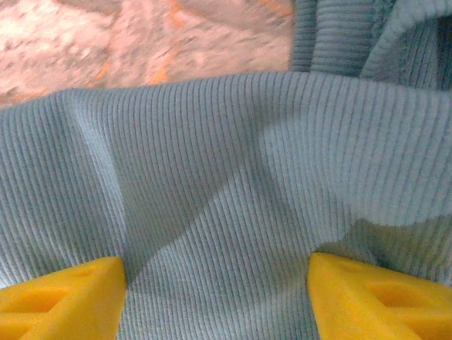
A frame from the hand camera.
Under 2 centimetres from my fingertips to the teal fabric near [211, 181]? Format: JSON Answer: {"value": false}
